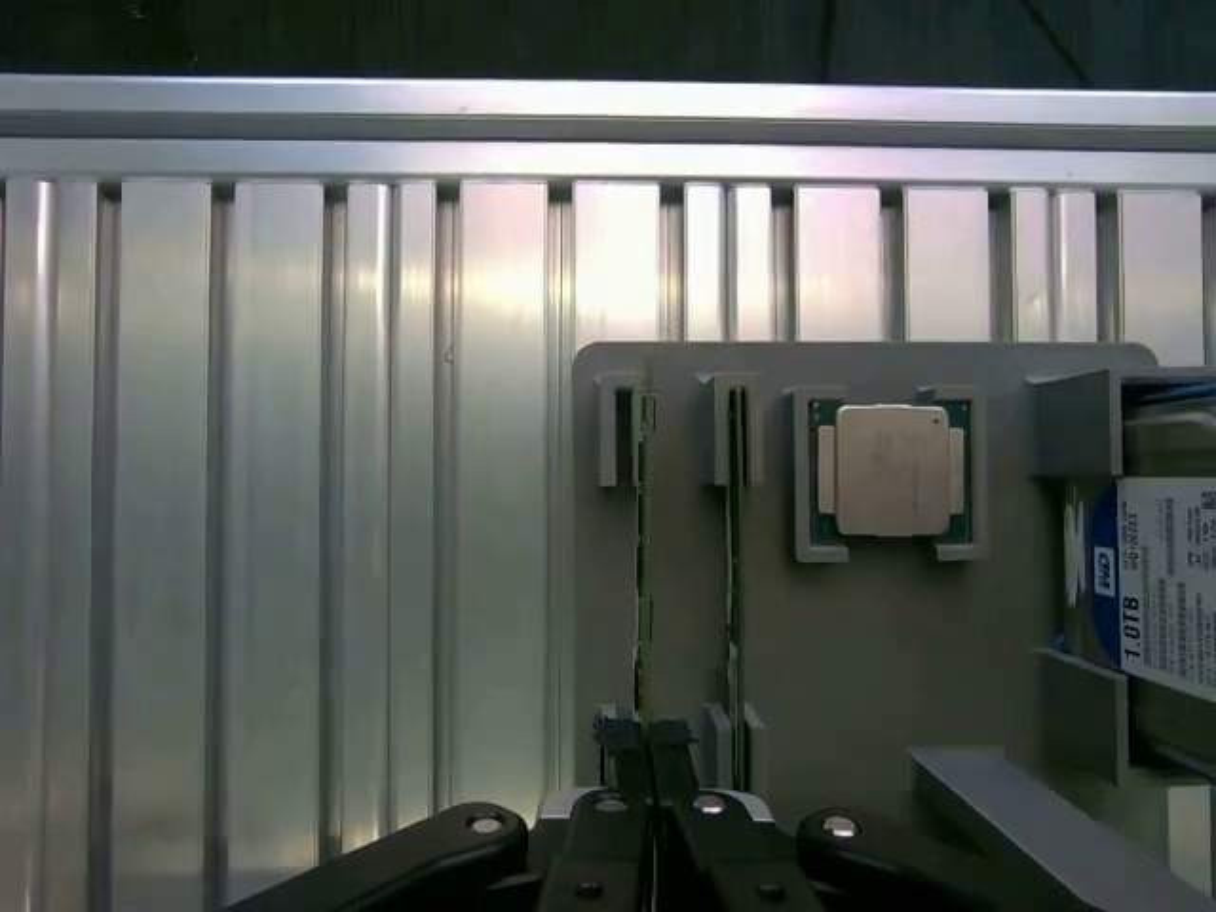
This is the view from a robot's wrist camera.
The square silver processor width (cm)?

approximately 4.5 centimetres

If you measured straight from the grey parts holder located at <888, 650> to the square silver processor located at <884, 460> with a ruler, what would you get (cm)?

approximately 6.6 centimetres

